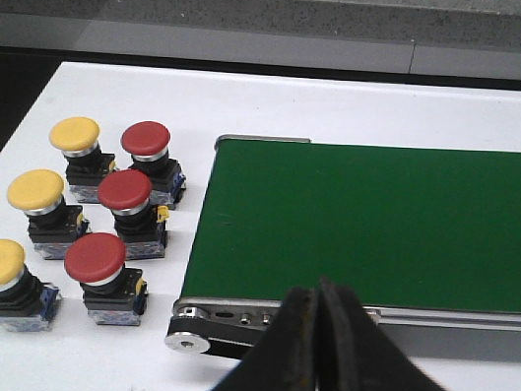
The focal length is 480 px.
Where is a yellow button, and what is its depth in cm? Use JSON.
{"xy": [73, 133], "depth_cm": 39.1}
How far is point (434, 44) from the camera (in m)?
0.533
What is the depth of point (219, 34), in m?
0.544
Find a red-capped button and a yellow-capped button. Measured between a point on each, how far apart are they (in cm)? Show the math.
Red-capped button: pixel (95, 258), depth ~ 31.6 cm
Yellow-capped button: pixel (12, 253), depth ~ 31.7 cm
Offset across the image ~ 5.4 cm
Depth offset = 31.7 - 31.6 = 0.1 cm
Distance = sqrt(offset across the image**2 + depth offset**2) = sqrt(5.4**2 + 0.1**2) = 5.4 cm
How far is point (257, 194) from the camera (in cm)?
36.5
